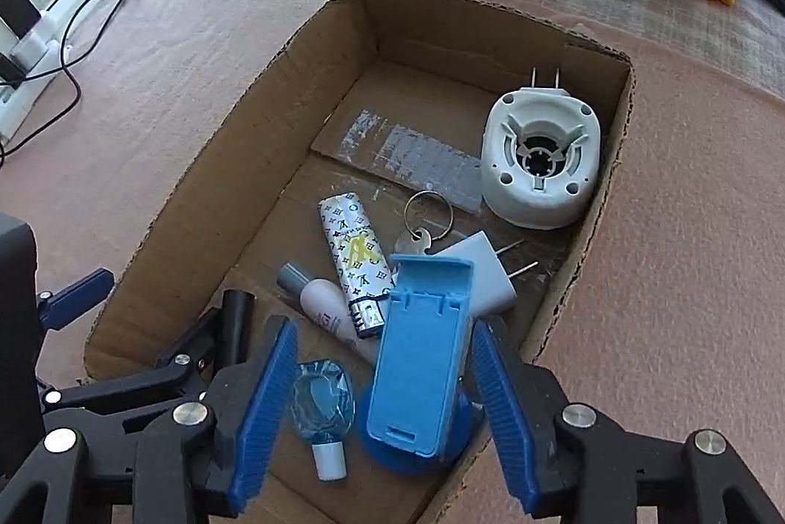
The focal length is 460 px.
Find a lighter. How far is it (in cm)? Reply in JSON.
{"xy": [351, 257], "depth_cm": 21.3}
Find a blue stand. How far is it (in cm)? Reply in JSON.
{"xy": [419, 353], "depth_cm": 17.9}
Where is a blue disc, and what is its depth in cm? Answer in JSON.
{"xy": [459, 433], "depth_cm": 17.1}
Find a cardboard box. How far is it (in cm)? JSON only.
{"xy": [373, 81], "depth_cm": 28.1}
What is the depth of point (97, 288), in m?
0.234
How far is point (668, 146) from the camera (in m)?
0.227
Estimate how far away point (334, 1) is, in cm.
24.0
